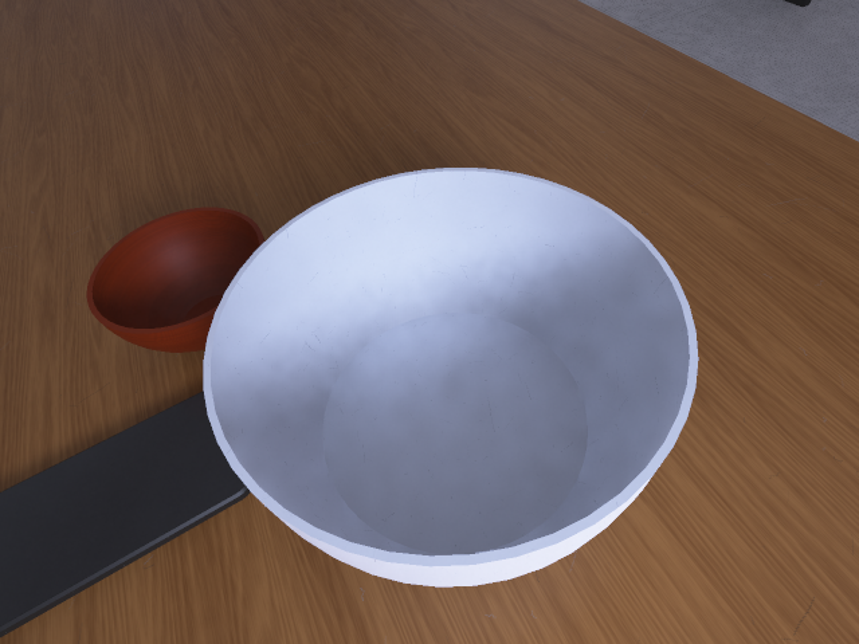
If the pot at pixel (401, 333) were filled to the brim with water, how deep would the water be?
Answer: About 9.5cm
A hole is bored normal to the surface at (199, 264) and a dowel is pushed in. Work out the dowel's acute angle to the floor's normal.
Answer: About 53 deg
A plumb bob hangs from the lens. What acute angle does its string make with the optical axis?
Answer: About 39 deg
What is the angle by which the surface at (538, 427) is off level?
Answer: About 0 deg
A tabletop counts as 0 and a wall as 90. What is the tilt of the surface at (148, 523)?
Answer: About 0 deg
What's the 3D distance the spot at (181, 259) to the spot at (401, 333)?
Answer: About 16.7cm
